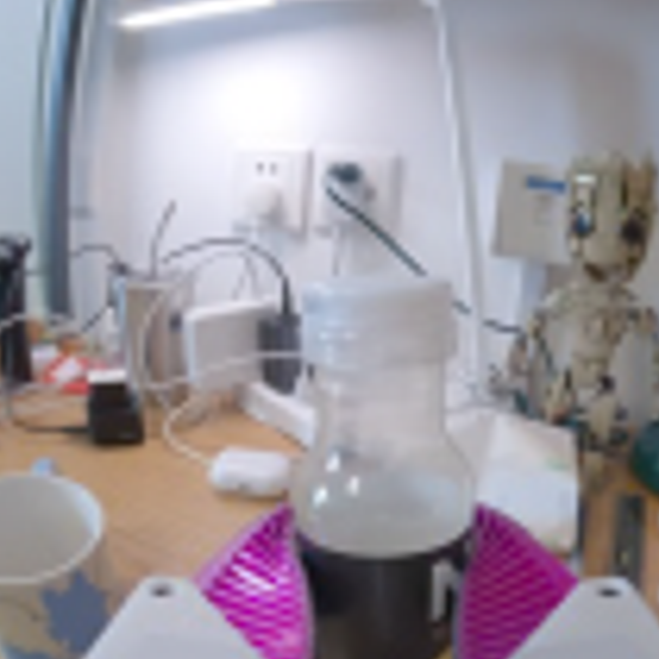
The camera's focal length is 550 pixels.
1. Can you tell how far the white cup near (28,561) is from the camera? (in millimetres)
Roughly 231 mm from the viewpoint.
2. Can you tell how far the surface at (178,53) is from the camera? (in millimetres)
Roughly 560 mm from the viewpoint.
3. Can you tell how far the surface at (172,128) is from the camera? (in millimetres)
Roughly 585 mm from the viewpoint.
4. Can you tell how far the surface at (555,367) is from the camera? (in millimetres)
Roughly 445 mm from the viewpoint.
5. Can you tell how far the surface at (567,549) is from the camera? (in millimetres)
Roughly 303 mm from the viewpoint.
